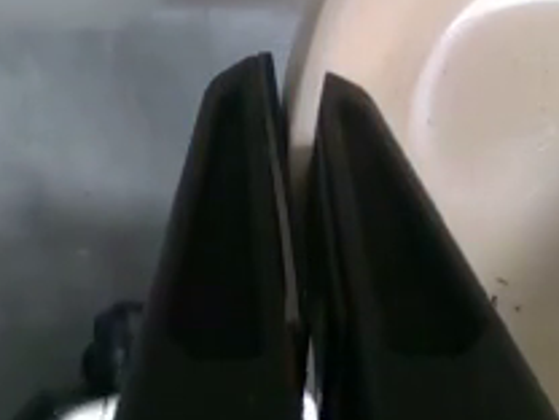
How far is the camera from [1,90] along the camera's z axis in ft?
2.46

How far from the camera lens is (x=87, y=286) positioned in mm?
787

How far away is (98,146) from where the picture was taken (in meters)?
0.79

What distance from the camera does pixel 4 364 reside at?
0.76 m

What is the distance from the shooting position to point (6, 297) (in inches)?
29.72
